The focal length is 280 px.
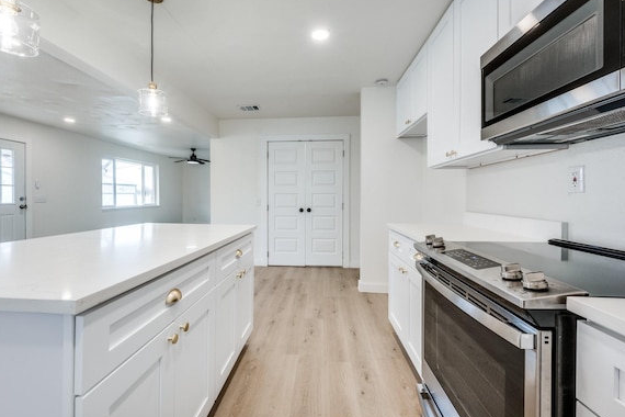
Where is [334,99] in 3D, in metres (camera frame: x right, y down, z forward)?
(0.30, -1.47, 3.79)

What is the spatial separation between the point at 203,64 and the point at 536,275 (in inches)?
119

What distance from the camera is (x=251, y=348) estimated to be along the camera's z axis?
2.15 m

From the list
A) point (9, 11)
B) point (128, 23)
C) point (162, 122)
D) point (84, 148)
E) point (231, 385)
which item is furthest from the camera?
point (84, 148)

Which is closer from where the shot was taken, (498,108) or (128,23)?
(498,108)

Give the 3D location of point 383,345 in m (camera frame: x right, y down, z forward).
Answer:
(0.54, 1.05, 2.26)

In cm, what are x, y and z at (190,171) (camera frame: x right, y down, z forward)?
(-398, -121, 910)

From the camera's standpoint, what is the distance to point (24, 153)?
4.40 meters

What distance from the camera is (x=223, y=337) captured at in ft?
5.02

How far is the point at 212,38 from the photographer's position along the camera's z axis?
2.29 metres

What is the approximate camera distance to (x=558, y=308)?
69cm

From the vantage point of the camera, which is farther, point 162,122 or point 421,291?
point 162,122

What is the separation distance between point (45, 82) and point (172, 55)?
5.19 ft

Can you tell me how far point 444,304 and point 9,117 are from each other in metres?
6.20

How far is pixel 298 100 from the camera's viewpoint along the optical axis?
382 cm

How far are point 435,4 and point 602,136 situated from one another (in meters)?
1.35

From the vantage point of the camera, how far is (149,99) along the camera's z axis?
2052 millimetres

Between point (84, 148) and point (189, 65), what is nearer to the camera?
point (189, 65)

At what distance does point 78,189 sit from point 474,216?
6.56 meters

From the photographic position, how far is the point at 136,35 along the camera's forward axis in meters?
2.21

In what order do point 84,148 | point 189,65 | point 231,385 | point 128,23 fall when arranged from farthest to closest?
point 84,148 > point 189,65 > point 128,23 > point 231,385

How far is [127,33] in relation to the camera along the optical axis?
7.15ft

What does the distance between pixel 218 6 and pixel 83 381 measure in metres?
2.18
